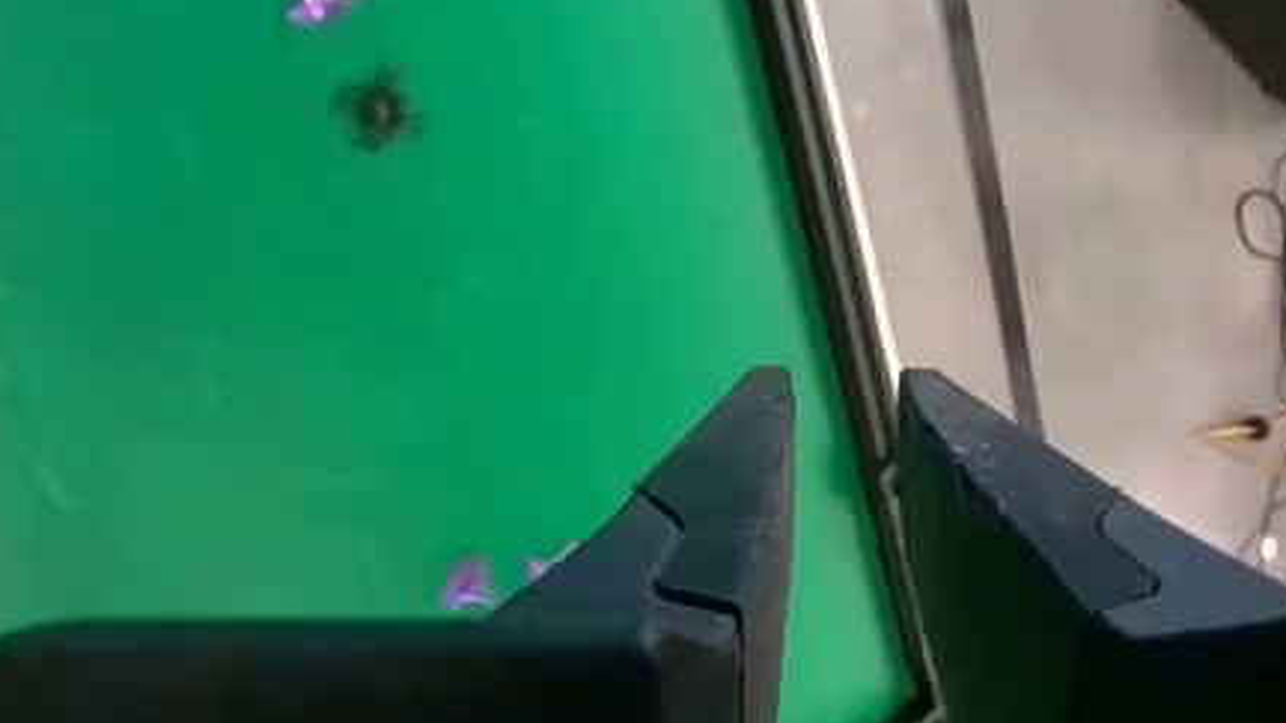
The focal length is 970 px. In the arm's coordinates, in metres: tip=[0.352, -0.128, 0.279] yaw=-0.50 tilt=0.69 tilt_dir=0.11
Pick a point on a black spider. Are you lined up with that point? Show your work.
Black spider: at (373, 99)
Where the gripper would land if it went straight down: (352, 317)
Error right in the picture ~ 0.006 m
Error up in the picture ~ 0.079 m
Picture right, in the arm's axes = (cos(yaw), sin(yaw)) = (cos(-0.50), sin(-0.50)) = (0.878, -0.479)
Picture up, in the arm's axes = (-sin(yaw), cos(yaw)) = (0.479, 0.878)
Move = error right * picture right + error up * picture up = 0.006 * (0.878, -0.479) + 0.079 * (0.479, 0.878) = (0.043, 0.066) m
Goal = tip + move = (0.352, -0.128) + (0.043, 0.066) = (0.395, -0.062) m
Distance to move = sqrt(0.043**2 + 0.066**2) = 0.079 m
Lined up (within 0.02 m)? 0.079 >= 0.02, so no
